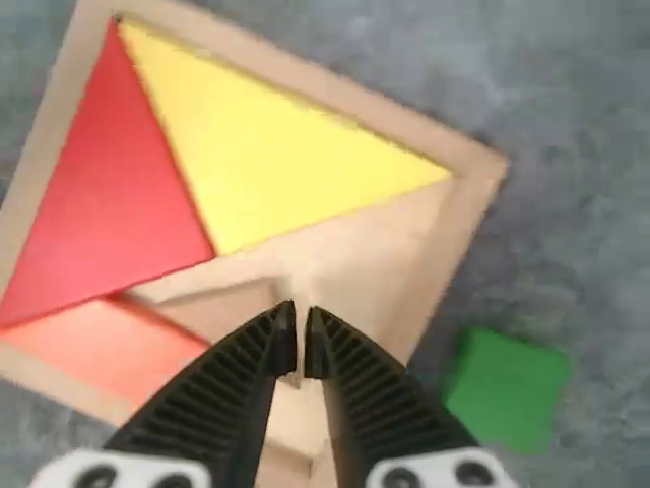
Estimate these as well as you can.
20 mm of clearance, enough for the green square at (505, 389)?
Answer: no
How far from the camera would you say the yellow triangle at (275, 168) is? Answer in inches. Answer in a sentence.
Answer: The yellow triangle at (275, 168) is at a depth of 5.2 in.
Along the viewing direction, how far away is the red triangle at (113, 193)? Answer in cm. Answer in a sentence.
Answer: The red triangle at (113, 193) is at a depth of 13.1 cm.
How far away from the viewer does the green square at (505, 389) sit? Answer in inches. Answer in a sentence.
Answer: The green square at (505, 389) sits 5.6 in from the camera.
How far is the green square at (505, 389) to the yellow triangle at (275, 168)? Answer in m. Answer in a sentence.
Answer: The real-world distance between the green square at (505, 389) and the yellow triangle at (275, 168) is approximately 0.097 m.
